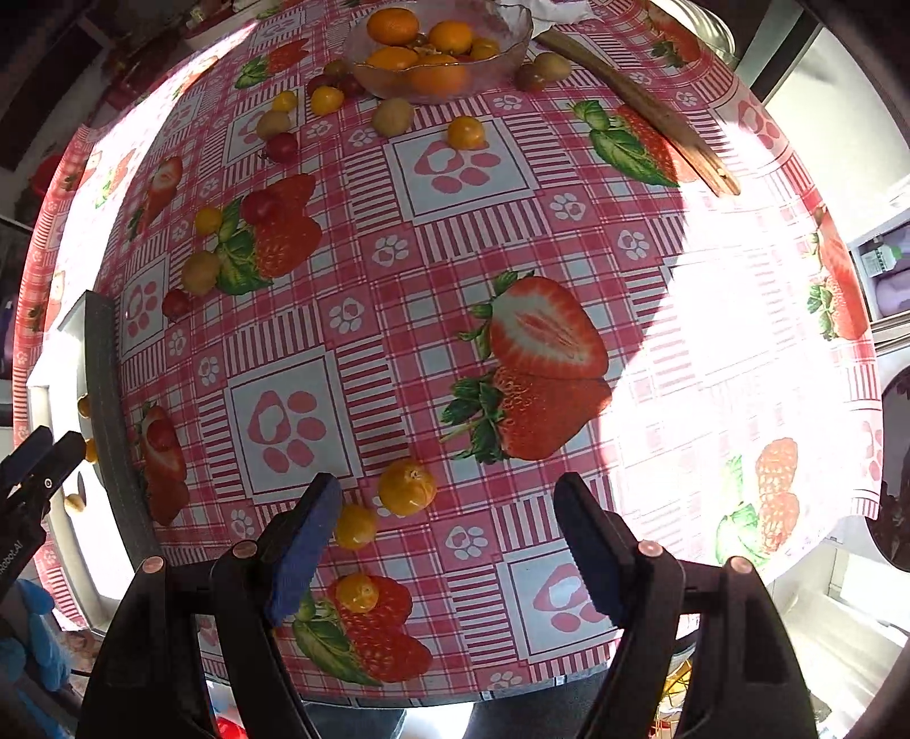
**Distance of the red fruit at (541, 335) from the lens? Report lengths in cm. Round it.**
16 cm

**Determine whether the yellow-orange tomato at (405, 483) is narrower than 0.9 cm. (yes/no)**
no

